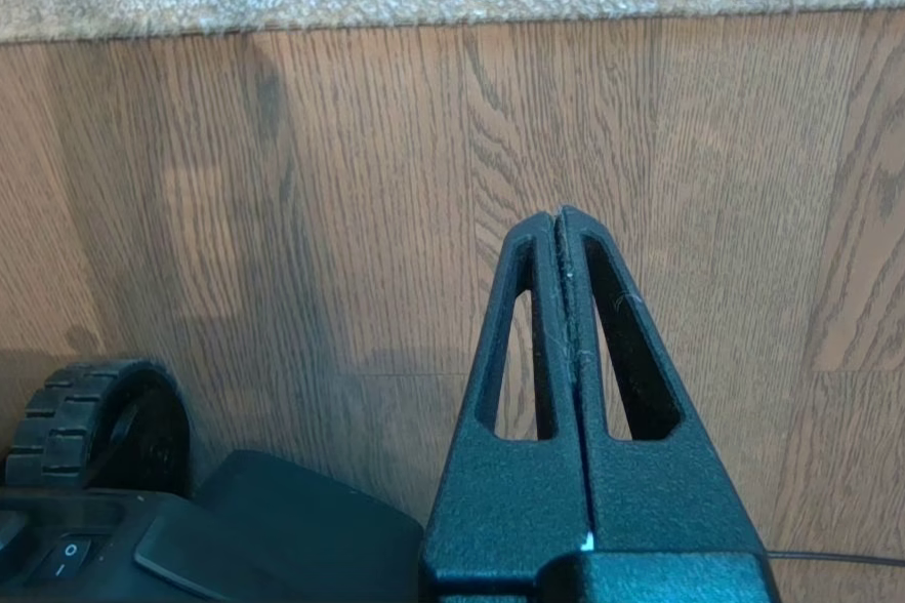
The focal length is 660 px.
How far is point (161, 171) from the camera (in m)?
0.48
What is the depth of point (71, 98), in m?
0.46
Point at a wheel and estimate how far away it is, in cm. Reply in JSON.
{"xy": [101, 437], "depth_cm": 45.0}
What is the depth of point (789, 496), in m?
0.57
